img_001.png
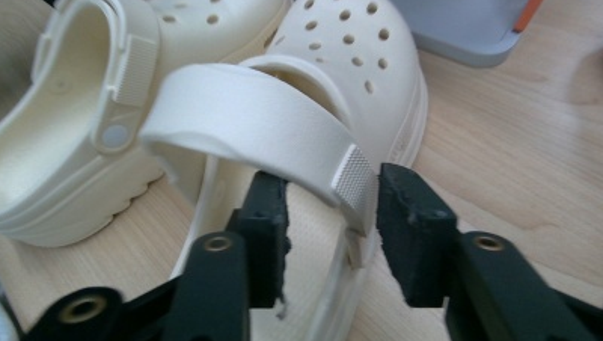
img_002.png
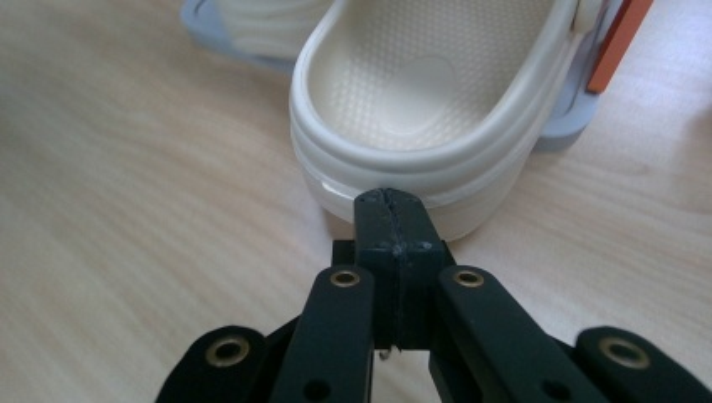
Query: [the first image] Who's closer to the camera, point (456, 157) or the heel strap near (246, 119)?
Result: the heel strap near (246, 119)
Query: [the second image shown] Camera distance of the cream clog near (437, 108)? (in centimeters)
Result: 13.3 cm
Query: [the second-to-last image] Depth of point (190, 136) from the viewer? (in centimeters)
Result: 8.9 cm
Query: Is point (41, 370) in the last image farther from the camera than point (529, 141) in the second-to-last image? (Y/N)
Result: N
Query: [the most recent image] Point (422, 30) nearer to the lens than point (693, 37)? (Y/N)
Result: Y
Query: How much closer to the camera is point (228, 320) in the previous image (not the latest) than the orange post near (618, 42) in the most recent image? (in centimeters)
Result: 9.9 cm
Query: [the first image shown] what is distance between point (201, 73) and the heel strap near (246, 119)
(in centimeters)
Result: 2.0 cm
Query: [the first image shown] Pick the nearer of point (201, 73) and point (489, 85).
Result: point (201, 73)
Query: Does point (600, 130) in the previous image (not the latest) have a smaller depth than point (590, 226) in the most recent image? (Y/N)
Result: N
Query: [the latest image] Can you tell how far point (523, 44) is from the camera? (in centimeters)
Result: 13.3 cm
